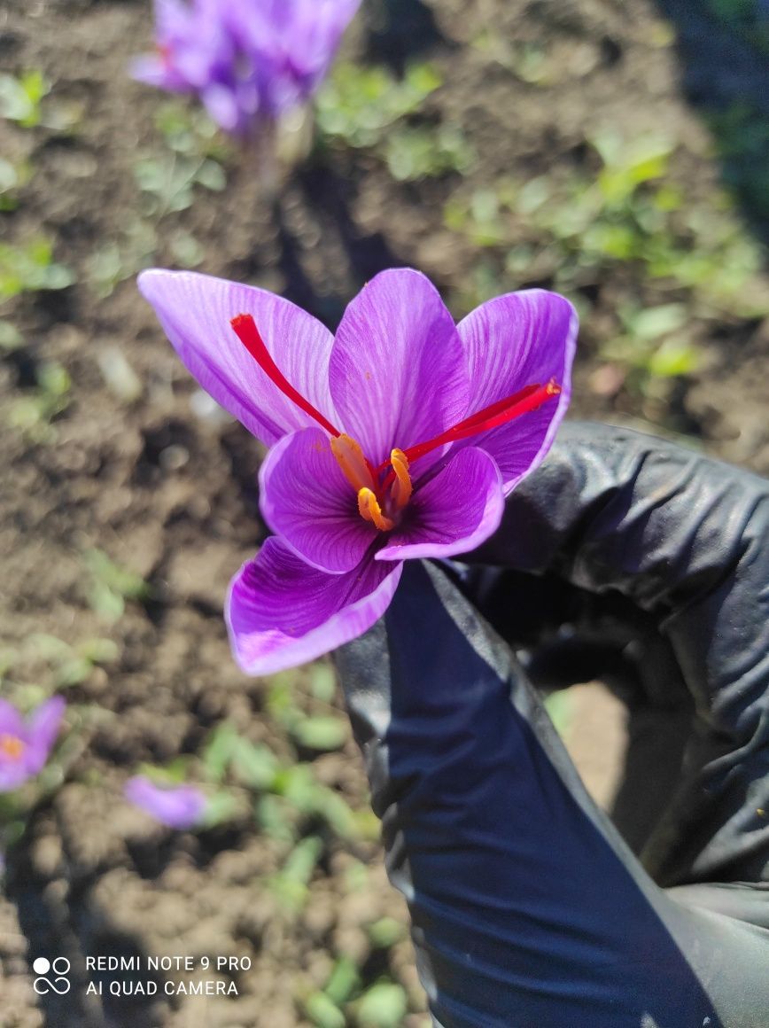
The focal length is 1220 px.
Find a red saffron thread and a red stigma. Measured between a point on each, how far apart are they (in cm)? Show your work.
Red saffron thread: at (273, 369), depth: about 14.9 cm
Red stigma: at (485, 418), depth: about 15.2 cm
Gap in the image plane: about 2.7 cm
Depth gap = 15.2 - 14.9 = 0.3 cm
Total distance = sqrt(gap in the image plane^2 + depth gap^2) = sqrt(2.7^2 + 0.3^2) = 2.7 cm
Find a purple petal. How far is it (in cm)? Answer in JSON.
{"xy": [515, 365], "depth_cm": 15.3}
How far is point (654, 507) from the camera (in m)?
0.199
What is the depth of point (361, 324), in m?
0.155
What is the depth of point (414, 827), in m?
0.182
